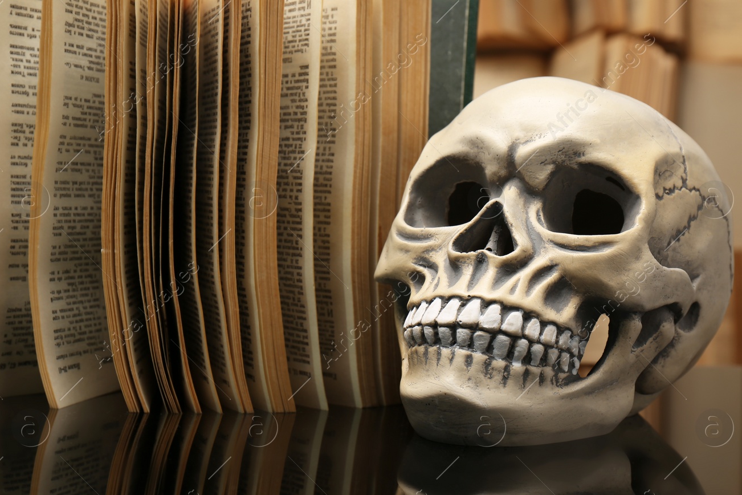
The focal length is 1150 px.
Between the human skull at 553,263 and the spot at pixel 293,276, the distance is 99 mm.
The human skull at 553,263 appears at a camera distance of 353 mm.
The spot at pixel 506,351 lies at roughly 347 mm from the camera.
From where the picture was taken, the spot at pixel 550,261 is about 353 mm away.
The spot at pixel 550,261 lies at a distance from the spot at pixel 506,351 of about 32 mm.
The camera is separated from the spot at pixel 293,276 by 405 mm.
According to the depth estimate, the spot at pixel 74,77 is 391 mm from the camera.
